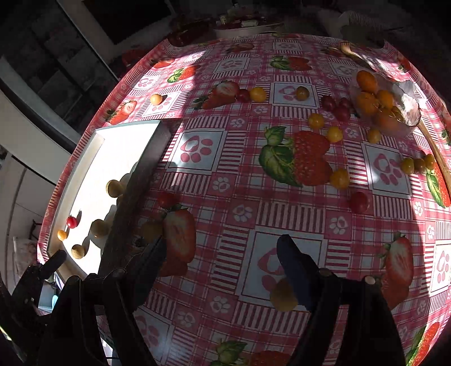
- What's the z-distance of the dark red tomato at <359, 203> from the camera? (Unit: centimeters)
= 12
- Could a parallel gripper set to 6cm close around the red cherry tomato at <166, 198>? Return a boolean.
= True
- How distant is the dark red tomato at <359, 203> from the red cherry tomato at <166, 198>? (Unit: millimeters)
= 198
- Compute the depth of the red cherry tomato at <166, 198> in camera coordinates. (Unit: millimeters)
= 186
